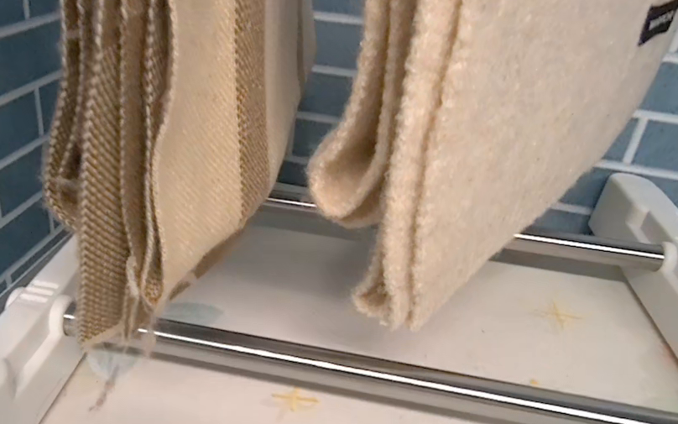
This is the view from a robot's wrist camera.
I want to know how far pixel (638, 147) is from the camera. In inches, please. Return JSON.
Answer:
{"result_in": 19.8}
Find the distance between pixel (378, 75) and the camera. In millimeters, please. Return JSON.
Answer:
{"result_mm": 191}
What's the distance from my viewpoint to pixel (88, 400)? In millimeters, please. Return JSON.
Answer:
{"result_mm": 259}
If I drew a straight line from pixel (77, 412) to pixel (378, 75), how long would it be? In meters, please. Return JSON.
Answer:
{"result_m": 0.201}
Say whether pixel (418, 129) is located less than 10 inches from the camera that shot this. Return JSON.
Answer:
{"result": true}
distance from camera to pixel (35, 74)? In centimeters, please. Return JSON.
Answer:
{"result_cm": 40.4}
